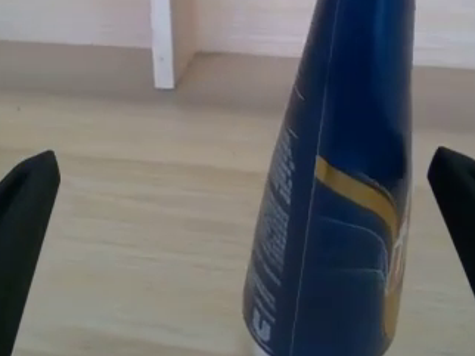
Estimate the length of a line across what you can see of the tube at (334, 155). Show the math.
True size ≈ 3.4 cm
Edges: (275, 148), (410, 166)
Size in pixels = √((410 − 275)² + (166 − 148)²) = 136 px
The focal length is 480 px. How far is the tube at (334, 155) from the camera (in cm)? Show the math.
Depth = focal length × true size / size in pixels = 480 × 3.4 / 136 = 12.0 cm
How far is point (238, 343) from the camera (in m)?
0.21
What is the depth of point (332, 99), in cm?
10.2
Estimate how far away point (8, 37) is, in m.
0.55
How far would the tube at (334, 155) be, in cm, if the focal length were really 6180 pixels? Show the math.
Depth = focal length × true size / size in pixels = 6180 × 3.4 / 136 = 154.5 cm
